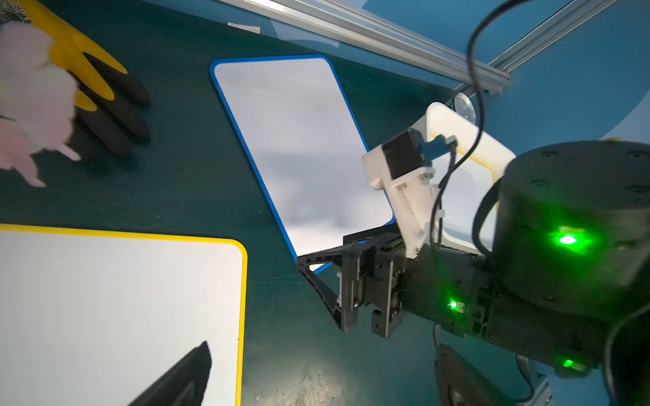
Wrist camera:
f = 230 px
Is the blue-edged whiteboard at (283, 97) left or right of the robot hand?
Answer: Left.
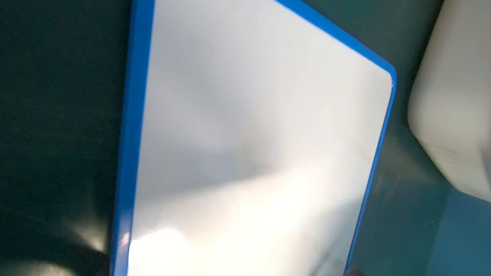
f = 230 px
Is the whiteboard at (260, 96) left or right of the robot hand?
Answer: Right.
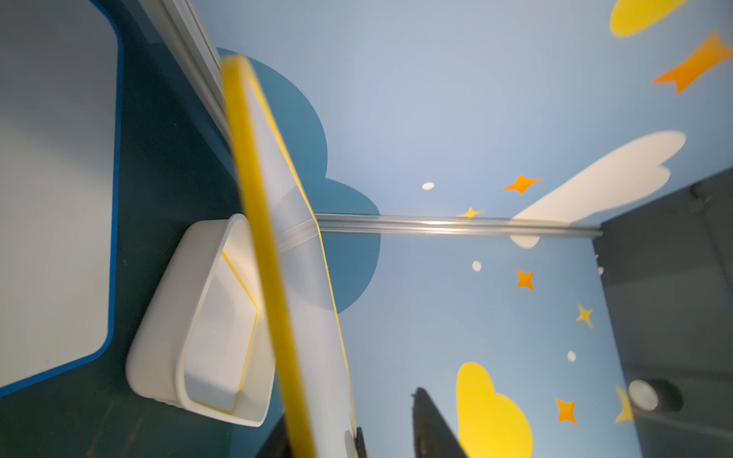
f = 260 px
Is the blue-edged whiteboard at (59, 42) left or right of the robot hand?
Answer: Left.
